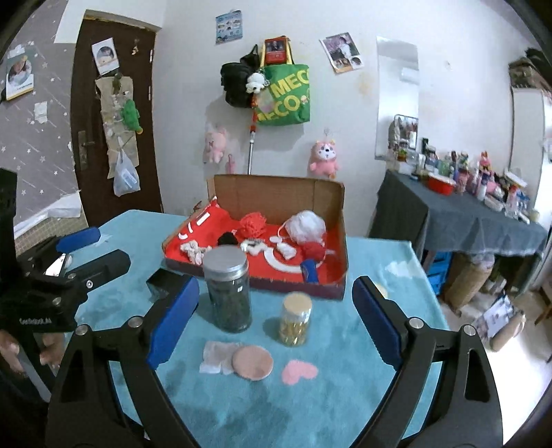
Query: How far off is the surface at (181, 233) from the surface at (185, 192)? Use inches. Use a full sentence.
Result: Measured in 3D, the distance from the surface at (185, 192) to the surface at (181, 233) is 54.3 inches.
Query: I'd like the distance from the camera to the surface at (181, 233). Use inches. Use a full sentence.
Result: The surface at (181, 233) lies at roughly 17.7 inches from the camera.
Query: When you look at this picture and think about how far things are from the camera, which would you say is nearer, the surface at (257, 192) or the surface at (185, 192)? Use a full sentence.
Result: Checking the surface at (257, 192) against the surface at (185, 192), the one with less depth is the surface at (257, 192).
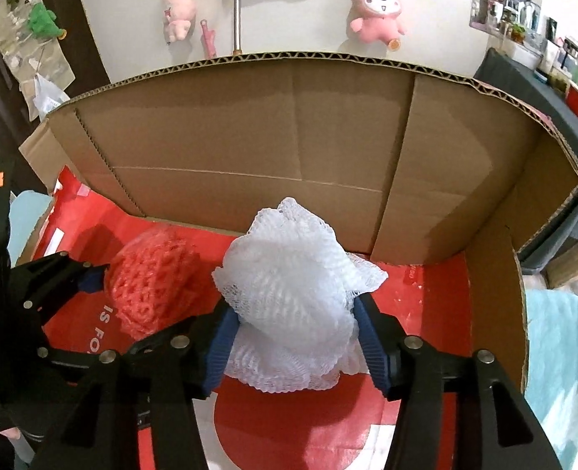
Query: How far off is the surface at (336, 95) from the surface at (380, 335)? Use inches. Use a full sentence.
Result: Measured in 3D, the distance from the surface at (380, 335) to the surface at (336, 95) is 3.6 inches.
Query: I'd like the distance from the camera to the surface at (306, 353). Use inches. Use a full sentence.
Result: The surface at (306, 353) lies at roughly 4.1 inches from the camera.
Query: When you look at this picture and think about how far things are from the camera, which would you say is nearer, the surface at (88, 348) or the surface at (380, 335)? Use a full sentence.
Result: Checking the surface at (88, 348) against the surface at (380, 335), the one with less depth is the surface at (380, 335).
